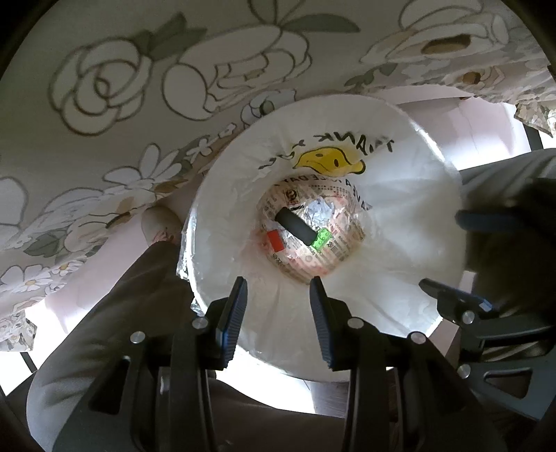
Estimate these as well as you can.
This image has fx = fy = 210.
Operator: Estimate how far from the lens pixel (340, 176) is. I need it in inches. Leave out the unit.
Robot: 12.6
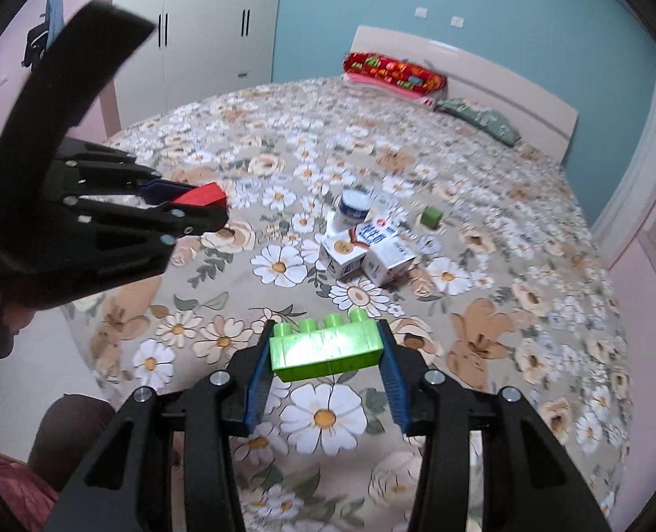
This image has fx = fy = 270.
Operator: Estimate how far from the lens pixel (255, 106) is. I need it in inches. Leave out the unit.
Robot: 36.8
